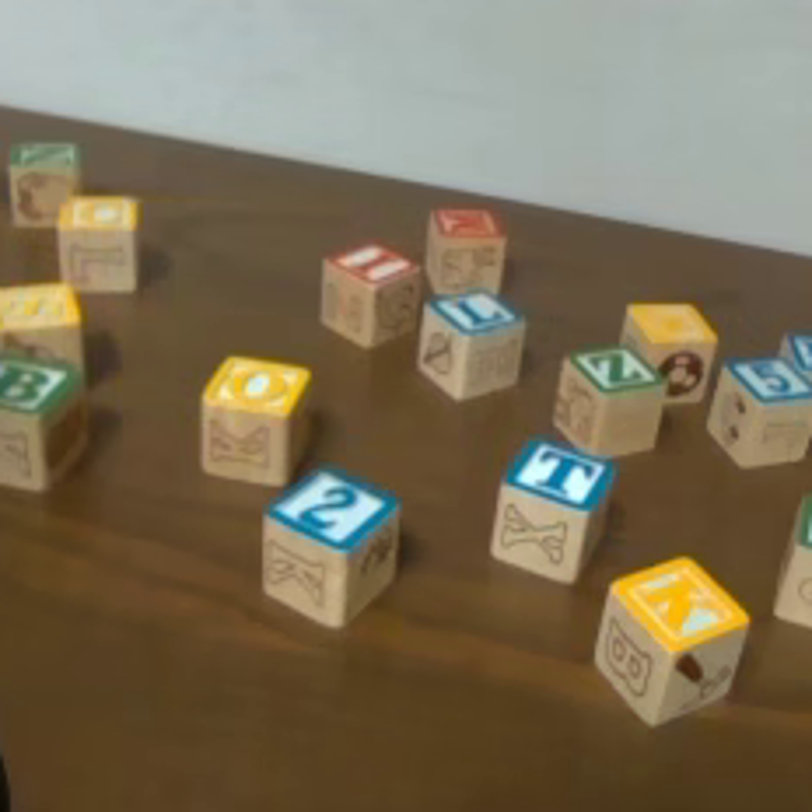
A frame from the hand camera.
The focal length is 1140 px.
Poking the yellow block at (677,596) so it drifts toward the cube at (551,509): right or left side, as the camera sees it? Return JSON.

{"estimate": "right"}

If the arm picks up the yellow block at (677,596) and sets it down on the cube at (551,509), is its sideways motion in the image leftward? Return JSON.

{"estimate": "yes"}

